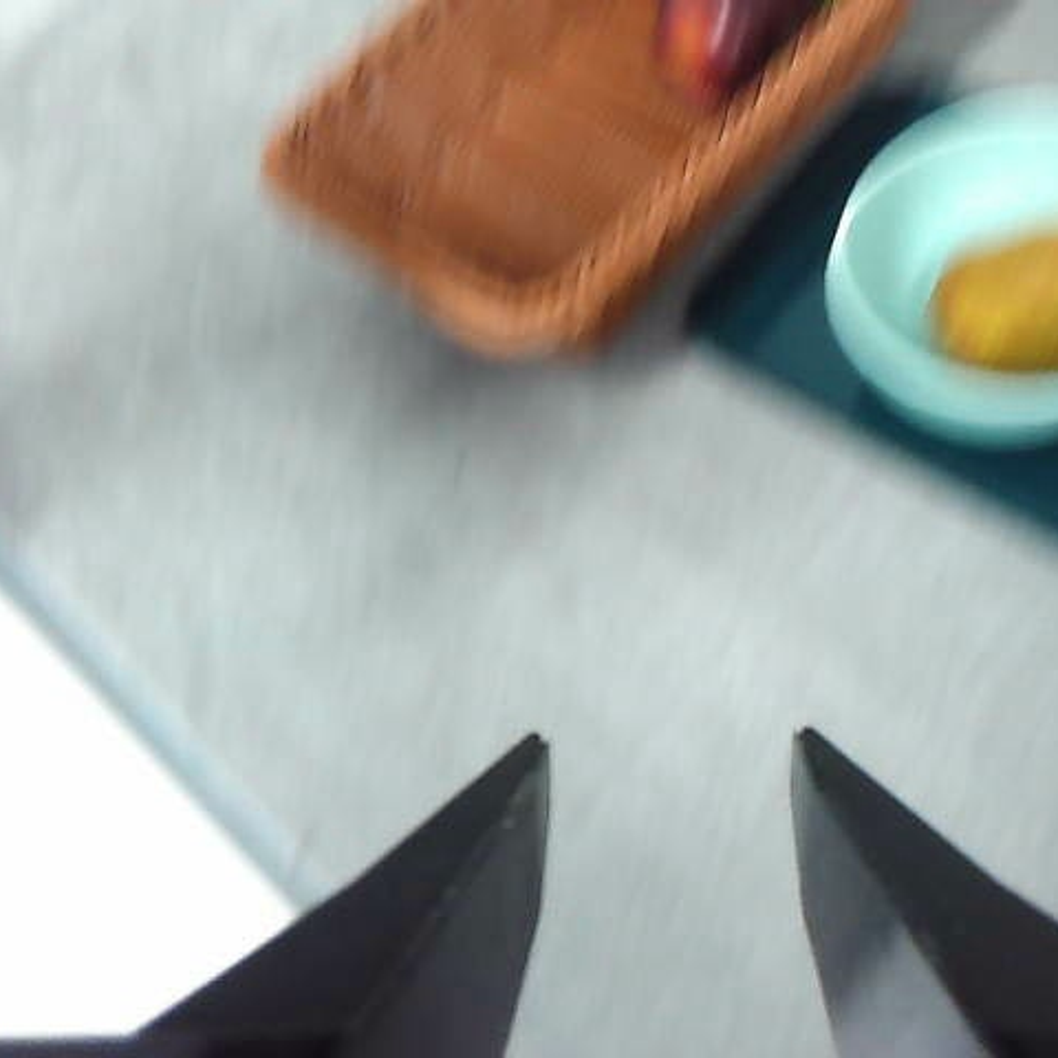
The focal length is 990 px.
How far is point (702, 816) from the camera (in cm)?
32.6
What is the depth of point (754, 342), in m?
0.40
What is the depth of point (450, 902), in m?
0.08
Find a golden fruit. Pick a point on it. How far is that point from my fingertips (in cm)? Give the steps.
Where the fingertips would meet: at (673, 764), depth ~ 12.3 cm
Golden fruit: at (1039, 305), depth ~ 32.1 cm
Ahead = object depth - fingertip depth = 32.1 - 12.3 = 19.8 cm
Right of the fingertips ~ 11.9 cm
Down from the fingertips ~ -10.1 cm
Straight-line distance = sqrt(ahead**2 + right**2 + down**2) = sqrt(19.8**2 + 11.9**2 + (-10.1)**2) = 25.2 cm
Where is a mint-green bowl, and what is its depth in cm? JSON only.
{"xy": [893, 241], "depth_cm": 35.8}
